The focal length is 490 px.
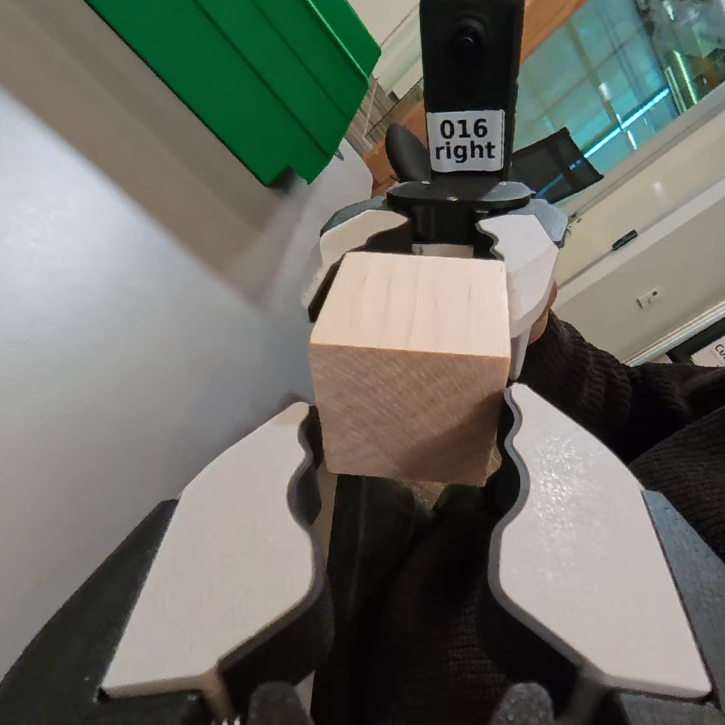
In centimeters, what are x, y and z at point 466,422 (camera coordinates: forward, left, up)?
(13.0, -2.9, -1.8)

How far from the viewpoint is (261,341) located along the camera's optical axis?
10.57 inches

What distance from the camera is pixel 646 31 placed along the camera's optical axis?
16.108 ft

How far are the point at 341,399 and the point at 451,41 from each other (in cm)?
18.9

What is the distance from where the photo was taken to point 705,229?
8.883ft

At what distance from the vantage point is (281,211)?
0.386 meters

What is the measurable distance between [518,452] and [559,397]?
0.976 feet

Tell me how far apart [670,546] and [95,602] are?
9.0 cm

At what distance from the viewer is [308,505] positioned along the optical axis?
102mm

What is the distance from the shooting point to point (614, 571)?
0.221 ft

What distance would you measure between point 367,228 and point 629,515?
6.79 inches

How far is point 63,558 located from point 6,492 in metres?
0.023

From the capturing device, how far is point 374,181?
2840 mm

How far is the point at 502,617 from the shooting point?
6.4 cm

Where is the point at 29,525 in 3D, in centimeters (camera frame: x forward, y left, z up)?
(13.6, 8.9, -4.6)

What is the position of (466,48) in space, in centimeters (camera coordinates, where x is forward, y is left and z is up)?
(23.8, -4.9, 13.5)

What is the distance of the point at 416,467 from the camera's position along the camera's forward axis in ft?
0.465
